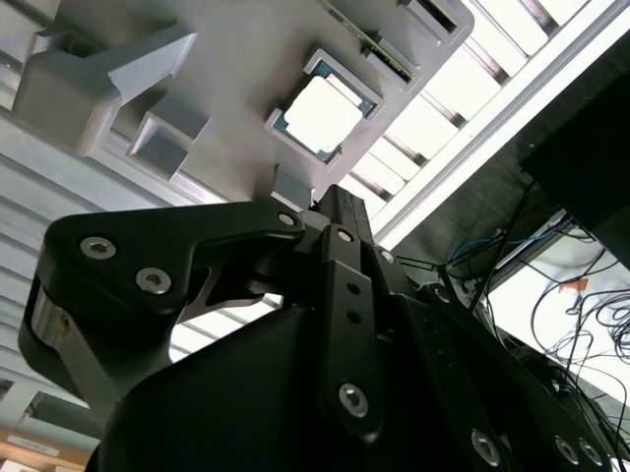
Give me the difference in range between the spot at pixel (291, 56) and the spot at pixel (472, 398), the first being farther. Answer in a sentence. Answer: The gap is 18 centimeters.
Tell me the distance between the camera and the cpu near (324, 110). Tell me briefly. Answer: Depth: 26 centimeters.
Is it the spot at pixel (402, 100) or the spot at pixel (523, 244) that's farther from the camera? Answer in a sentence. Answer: The spot at pixel (523, 244) is further away.
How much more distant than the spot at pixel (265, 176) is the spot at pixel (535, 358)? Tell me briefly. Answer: By about 128 centimeters.
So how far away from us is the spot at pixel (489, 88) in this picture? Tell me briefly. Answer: Roughly 28 centimeters from the viewpoint.
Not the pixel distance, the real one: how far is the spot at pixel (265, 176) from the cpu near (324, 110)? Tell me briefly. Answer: Best guess: 7 centimeters.
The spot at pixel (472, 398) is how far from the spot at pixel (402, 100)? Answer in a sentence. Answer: My estimate is 24 centimeters.
